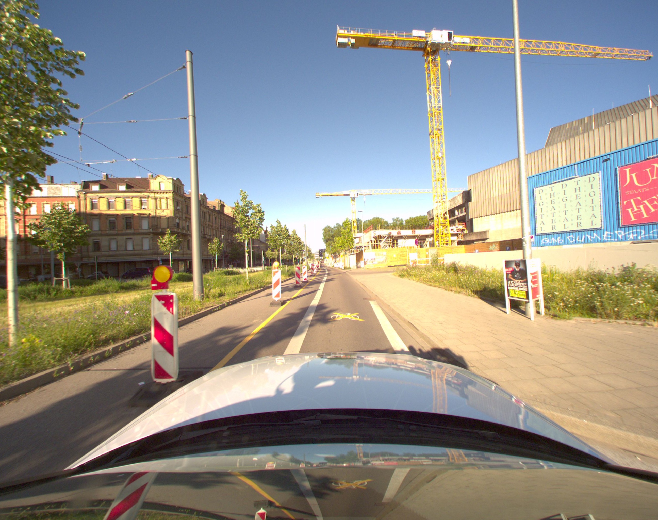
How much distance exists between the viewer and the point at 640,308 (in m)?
4.89

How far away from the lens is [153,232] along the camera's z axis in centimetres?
4643

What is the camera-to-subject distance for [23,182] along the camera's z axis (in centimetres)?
429

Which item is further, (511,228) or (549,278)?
(511,228)

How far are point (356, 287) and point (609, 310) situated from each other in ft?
33.8

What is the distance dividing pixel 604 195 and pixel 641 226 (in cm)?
316

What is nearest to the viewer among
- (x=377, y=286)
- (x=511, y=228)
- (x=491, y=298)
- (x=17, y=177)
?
(x=17, y=177)

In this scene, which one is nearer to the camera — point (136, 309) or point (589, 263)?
point (136, 309)

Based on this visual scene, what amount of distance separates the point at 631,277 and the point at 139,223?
61217mm

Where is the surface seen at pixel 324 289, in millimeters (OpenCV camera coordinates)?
(-486, 1678, 13731)

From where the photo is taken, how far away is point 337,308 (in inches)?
322

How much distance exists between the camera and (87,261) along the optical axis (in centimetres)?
4452

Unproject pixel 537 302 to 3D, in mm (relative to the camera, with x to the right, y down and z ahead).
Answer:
(5283, 1112, 6367)

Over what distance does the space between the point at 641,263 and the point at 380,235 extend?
44.1 meters

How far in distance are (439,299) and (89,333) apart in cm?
870

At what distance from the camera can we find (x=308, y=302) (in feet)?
30.9

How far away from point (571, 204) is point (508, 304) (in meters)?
22.5

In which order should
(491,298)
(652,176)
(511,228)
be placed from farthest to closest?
(511,228) > (652,176) > (491,298)

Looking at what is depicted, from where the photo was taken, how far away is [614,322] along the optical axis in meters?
4.62

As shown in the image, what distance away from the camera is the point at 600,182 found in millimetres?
19008

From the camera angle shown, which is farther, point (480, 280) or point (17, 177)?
point (480, 280)

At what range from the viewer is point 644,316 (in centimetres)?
463

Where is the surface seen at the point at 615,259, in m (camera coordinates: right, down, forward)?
(8.99, 0.04, 7.85)
